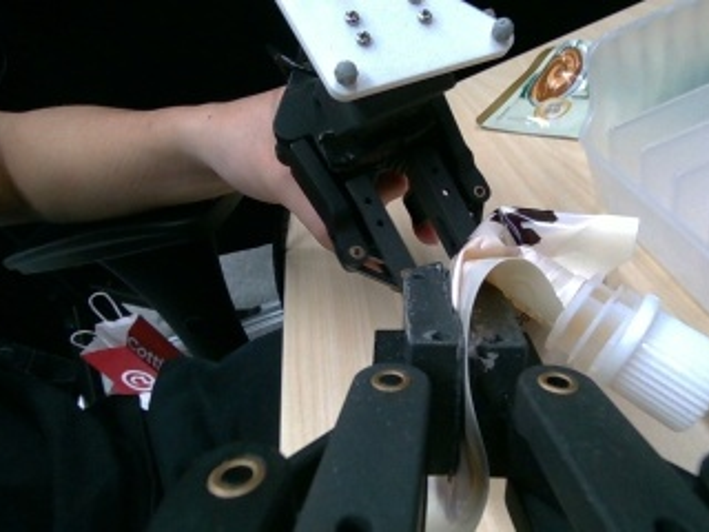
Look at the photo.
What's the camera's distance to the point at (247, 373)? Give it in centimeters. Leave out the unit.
35.4
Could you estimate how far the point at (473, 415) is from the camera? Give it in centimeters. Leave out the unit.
7.5
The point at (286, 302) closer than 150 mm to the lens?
no
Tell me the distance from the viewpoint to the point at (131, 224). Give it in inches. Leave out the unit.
15.5
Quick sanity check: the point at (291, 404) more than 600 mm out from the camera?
no
